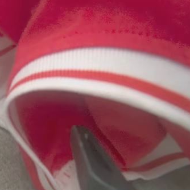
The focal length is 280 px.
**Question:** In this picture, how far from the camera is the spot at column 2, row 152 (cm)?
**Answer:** 14.0 cm

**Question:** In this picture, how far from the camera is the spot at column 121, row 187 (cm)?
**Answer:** 8.1 cm

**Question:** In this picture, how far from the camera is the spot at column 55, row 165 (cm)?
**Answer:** 11.6 cm

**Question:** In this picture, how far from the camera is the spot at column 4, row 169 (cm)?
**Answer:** 13.4 cm

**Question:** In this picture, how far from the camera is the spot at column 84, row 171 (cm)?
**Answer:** 9.0 cm

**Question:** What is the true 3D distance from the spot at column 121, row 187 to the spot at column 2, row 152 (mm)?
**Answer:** 81 mm

